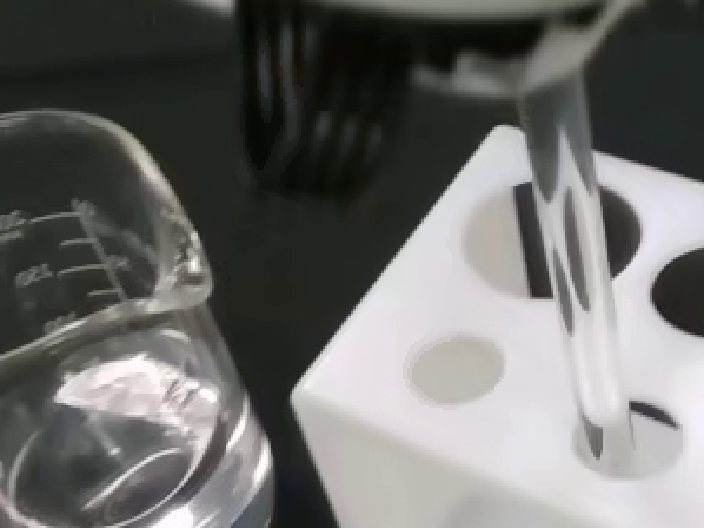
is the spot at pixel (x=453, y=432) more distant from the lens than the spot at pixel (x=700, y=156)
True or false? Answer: false
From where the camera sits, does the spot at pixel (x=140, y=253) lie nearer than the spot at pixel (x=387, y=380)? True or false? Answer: false
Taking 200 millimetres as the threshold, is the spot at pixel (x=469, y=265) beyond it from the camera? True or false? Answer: true
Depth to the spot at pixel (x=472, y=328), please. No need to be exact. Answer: 242 millimetres
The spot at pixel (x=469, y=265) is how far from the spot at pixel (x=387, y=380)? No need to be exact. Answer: 28 millimetres
